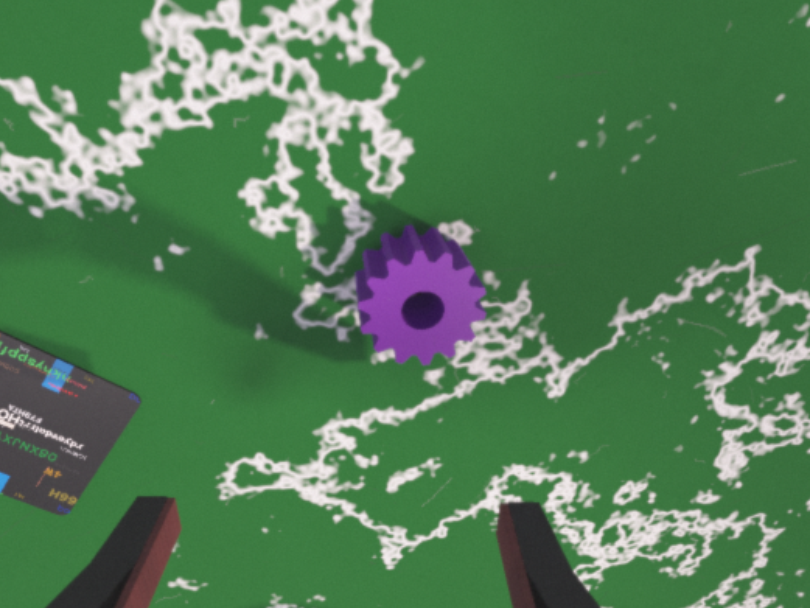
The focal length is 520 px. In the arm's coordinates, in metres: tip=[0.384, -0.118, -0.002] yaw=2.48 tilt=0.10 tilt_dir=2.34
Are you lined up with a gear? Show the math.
Gear: pixel (423, 310)
Spot straight below the gripper: (336, 399)
Offset right in the picture ≈ 0.023 m
Offset up in the picture ≈ 0.033 m
Picture right, in the arm's axes = (cos(yaw), sin(yaw)) = (cos(2.48), sin(2.48)) = (-0.789, 0.614)
Picture up, in the arm's axes = (-sin(yaw), cos(yaw)) = (-0.614, -0.789)
Move = offset right × picture right + offset up × picture up = 0.023 × (-0.789, 0.614) + 0.033 × (-0.614, -0.789) = (-0.038, -0.012) m
Target = tip + move = (0.384, -0.118) + (-0.038, -0.012) = (0.346, -0.130) m
Length of the move = √((-0.038)² + (-0.012)²) = 0.040 m
Lined up (within 0.02 m)? 0.040 ≥ 0.02, so no
